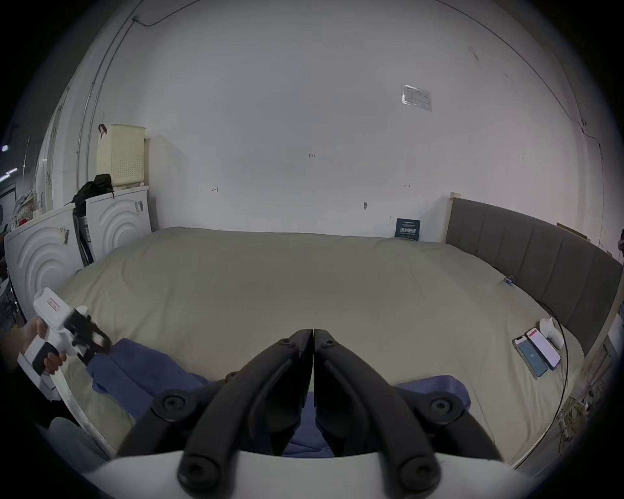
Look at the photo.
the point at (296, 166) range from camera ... 101.3 cm.
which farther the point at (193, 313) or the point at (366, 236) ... The point at (366, 236).
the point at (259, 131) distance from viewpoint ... 94.3 cm.
